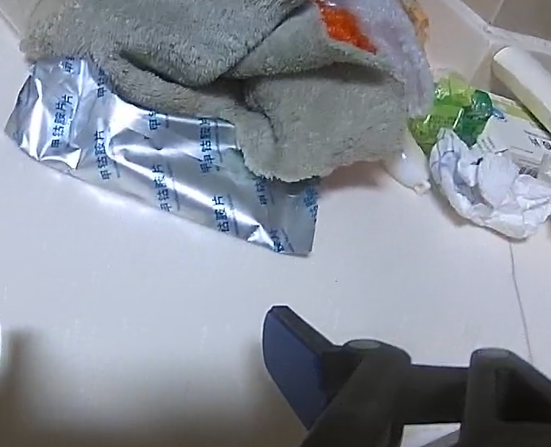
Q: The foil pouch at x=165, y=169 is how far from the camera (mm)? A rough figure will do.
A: It's 237 mm away.
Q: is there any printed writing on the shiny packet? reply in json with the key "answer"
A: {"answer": "yes"}
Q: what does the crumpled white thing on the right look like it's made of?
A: paper or tissue
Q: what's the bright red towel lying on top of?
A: the towel is grey, not red; it's on a silver packet
